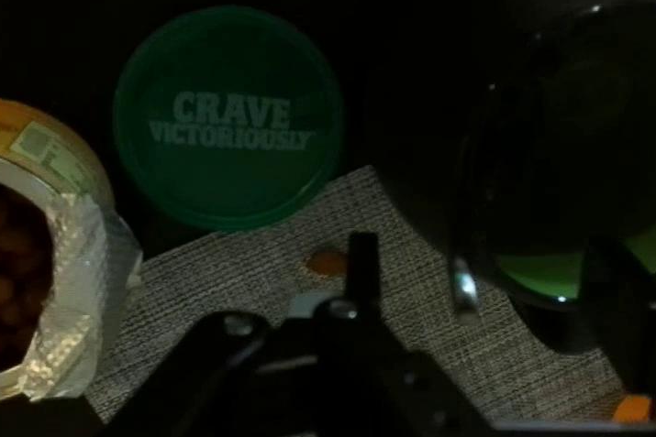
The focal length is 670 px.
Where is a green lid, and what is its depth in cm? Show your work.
Pixel: (230, 119)
Opposite edges: (160, 28), (296, 209)
Span in the image = √((296 - 160)² + (209 - 28)²) = 226 px
Real span ≈ 8.5 cm
Depth = focal length · real span / span in the image = 670 · 8.5 / 226 = 25.2 cm
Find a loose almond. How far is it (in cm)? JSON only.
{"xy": [327, 262], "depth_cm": 28.6}
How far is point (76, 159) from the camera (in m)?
0.224
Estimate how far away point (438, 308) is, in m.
0.312
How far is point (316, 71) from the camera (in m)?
0.253
